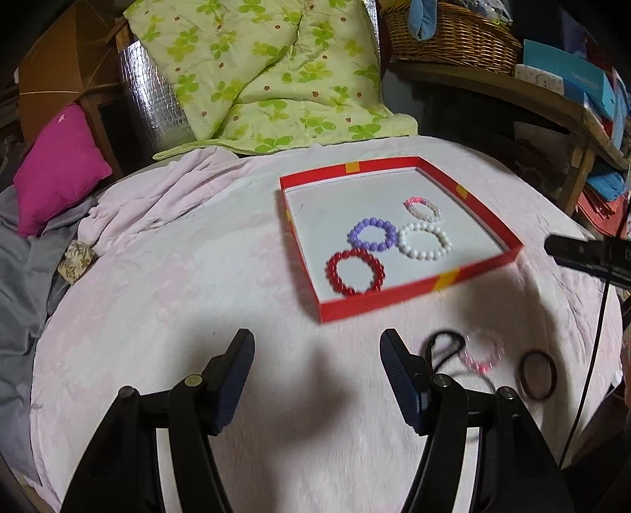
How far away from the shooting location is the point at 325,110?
2.144 feet

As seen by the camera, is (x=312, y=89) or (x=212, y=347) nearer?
(x=212, y=347)

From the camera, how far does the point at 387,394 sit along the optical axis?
166 mm

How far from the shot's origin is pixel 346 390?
174mm

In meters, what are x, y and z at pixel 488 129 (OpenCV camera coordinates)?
(0.665, -0.546, 0.632)

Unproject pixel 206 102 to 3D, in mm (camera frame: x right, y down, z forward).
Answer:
(-361, -562, 603)

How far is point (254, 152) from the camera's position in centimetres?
57.6

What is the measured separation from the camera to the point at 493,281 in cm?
22.0

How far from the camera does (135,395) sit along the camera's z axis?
6.1 centimetres

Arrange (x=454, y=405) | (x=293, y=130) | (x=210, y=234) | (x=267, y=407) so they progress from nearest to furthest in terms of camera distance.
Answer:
(x=454, y=405), (x=267, y=407), (x=210, y=234), (x=293, y=130)

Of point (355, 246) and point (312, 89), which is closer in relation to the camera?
point (355, 246)

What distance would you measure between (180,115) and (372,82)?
2.355 feet

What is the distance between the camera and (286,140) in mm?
596

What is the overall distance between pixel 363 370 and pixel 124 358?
26.6 centimetres

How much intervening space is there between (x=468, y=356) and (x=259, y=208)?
35.1 centimetres

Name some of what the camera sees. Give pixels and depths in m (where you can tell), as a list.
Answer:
- dark red hair tie (537, 375)
- black cable (594, 353)
- magenta cushion (59, 166)
- green floral quilt (268, 75): 0.613 m
- pink cloth (197, 295): 0.261 m
- wicker basket (453, 35)

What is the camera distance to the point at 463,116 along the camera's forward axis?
0.743 meters

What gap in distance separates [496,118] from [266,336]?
1041 mm
